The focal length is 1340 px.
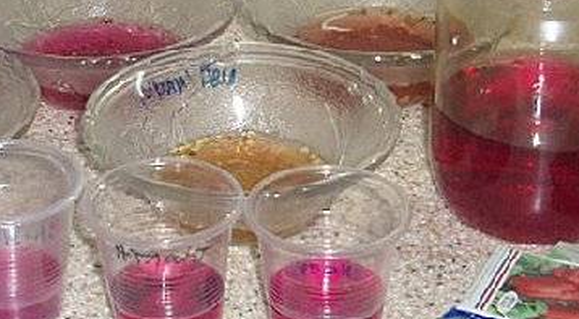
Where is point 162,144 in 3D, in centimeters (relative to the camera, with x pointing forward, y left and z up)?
(103, 10, 1)

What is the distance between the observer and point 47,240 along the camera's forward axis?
85cm

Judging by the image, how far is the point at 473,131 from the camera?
932 mm

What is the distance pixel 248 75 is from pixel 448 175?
204 millimetres

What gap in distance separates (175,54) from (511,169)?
11.6 inches

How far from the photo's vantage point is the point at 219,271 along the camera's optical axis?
837 mm

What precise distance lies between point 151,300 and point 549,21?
33cm

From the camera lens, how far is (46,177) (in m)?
0.90

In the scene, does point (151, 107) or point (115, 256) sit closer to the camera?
point (115, 256)

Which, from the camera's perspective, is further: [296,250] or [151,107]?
[151,107]

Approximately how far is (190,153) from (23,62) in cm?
16

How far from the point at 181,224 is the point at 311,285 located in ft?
0.38

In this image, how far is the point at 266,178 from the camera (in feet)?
2.89

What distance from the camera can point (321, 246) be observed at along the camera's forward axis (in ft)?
2.68

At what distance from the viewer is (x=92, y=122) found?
98cm

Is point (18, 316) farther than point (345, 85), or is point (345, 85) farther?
point (345, 85)

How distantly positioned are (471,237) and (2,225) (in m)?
0.33

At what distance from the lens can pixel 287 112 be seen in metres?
1.06

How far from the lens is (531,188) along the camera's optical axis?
3.01ft

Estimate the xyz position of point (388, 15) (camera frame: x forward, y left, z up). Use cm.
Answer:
(120, -9, 13)

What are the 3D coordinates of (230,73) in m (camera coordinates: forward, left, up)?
(1.07, 0.05, 0.07)
